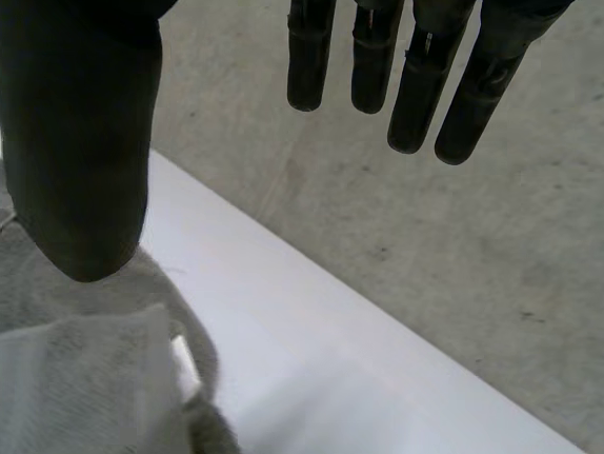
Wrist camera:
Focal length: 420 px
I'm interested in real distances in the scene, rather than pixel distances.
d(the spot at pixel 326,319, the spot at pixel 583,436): 34.4 cm
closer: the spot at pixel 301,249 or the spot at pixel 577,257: the spot at pixel 577,257
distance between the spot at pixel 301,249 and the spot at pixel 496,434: 35.7 cm
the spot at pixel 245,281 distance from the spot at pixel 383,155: 26.2 cm
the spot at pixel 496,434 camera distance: 47.1 cm
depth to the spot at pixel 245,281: 52.5 cm
